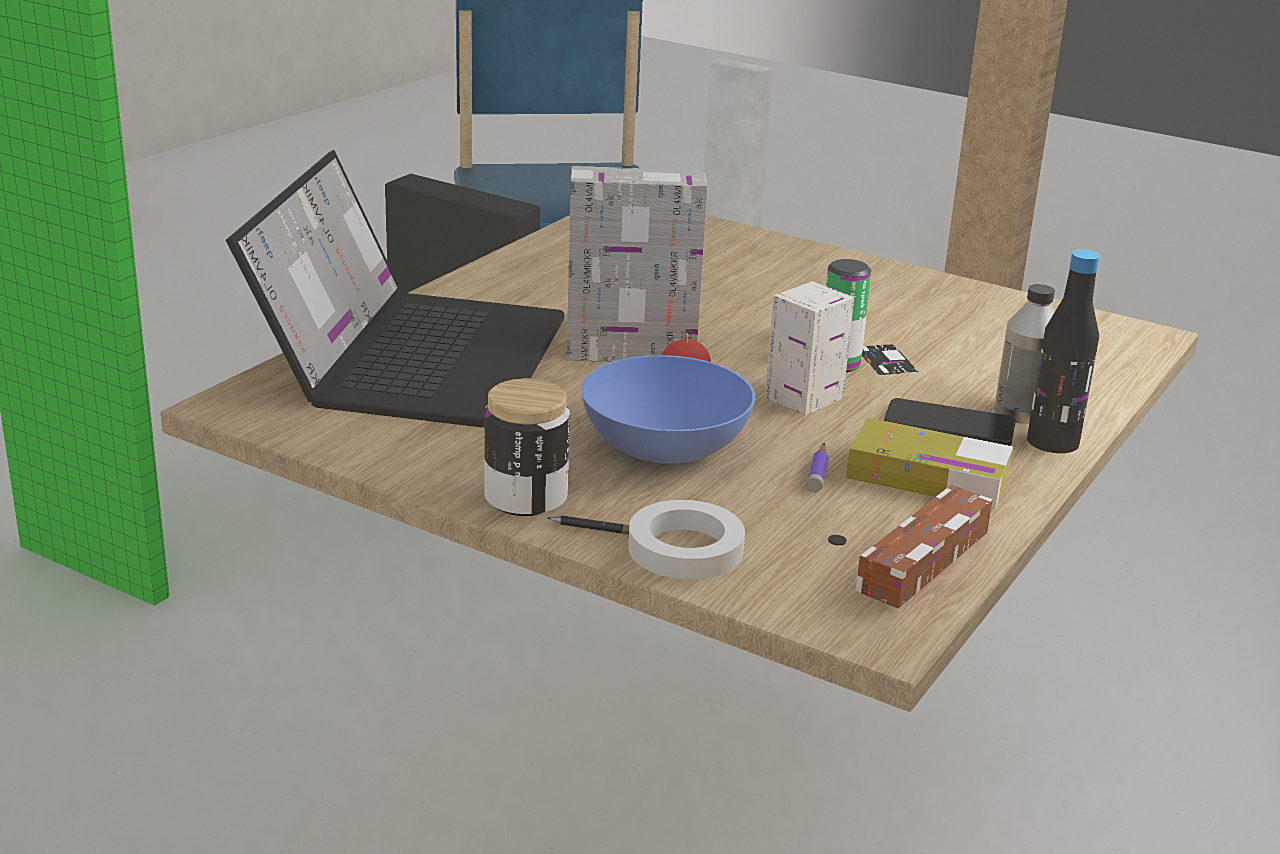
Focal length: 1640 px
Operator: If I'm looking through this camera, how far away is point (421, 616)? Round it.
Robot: 3.0 meters.
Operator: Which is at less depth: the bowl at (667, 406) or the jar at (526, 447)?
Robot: The jar.
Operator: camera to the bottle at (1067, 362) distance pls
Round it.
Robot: 1.8 meters.
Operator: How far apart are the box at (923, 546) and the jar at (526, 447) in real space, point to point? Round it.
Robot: 0.4 meters.
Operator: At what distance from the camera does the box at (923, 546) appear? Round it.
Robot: 1.6 meters.
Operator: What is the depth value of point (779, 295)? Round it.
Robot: 1.9 meters.
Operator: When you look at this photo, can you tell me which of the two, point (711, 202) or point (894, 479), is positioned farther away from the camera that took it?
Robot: Point (711, 202).
